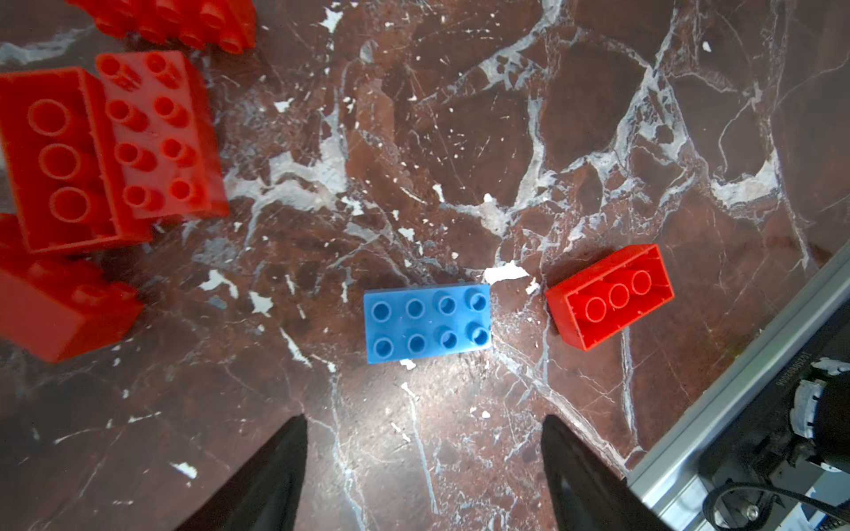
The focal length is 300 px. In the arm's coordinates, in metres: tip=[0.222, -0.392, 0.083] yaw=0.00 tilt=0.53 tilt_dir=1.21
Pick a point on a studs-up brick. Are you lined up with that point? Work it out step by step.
Studs-up brick: at (157, 105)
Going straight down, the gripper lands at: (397, 363)
Offset right in the picture ~ -0.101 m
Offset up in the picture ~ 0.111 m
Picture right, in the arm's axes = (cos(yaw), sin(yaw)) = (cos(0.00), sin(0.00)) = (1.000, 0.000)
Picture up, in the arm's axes = (-sin(yaw), cos(yaw)) = (0.000, 1.000)
Move = offset right * picture right + offset up * picture up = -0.101 * (1.000, 0.000) + 0.111 * (0.000, 1.000) = (-0.101, 0.111) m
Target = tip + move = (0.222, -0.392) + (-0.101, 0.111) = (0.121, -0.281) m
Length of the move = sqrt((-0.101)**2 + 0.111**2) = 0.150 m
Lined up (within 0.02 m)? 0.150 >= 0.02, so no
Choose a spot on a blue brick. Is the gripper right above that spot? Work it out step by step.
Blue brick: at (420, 321)
Going straight down, the gripper lands at: (397, 363)
Offset right in the picture ~ 0.009 m
Offset up in the picture ~ 0.024 m
Picture right, in the arm's axes = (cos(yaw), sin(yaw)) = (cos(0.00), sin(0.00)) = (1.000, 0.000)
Picture up, in the arm's axes = (-sin(yaw), cos(yaw)) = (0.000, 1.000)
Move = offset right * picture right + offset up * picture up = 0.009 * (1.000, 0.000) + 0.024 * (0.000, 1.000) = (0.009, 0.024) m
Target = tip + move = (0.222, -0.392) + (0.009, 0.024) = (0.231, -0.368) m
Length of the move = sqrt(0.009**2 + 0.024**2) = 0.026 m
Lined up (within 0.02 m)? 0.026 >= 0.02, so no
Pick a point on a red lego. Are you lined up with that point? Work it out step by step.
Red lego: at (621, 288)
Going straight down, the gripper lands at: (397, 363)
Offset right in the picture ~ 0.123 m
Offset up in the picture ~ 0.038 m
Picture right, in the arm's axes = (cos(yaw), sin(yaw)) = (cos(0.00), sin(0.00)) = (1.000, 0.000)
Picture up, in the arm's axes = (-sin(yaw), cos(yaw)) = (0.000, 1.000)
Move = offset right * picture right + offset up * picture up = 0.123 * (1.000, 0.000) + 0.038 * (0.000, 1.000) = (0.123, 0.038) m
Target = tip + move = (0.222, -0.392) + (0.123, 0.038) = (0.345, -0.354) m
Length of the move = sqrt(0.123**2 + 0.038**2) = 0.129 m
Lined up (within 0.02 m)? 0.129 >= 0.02, so no
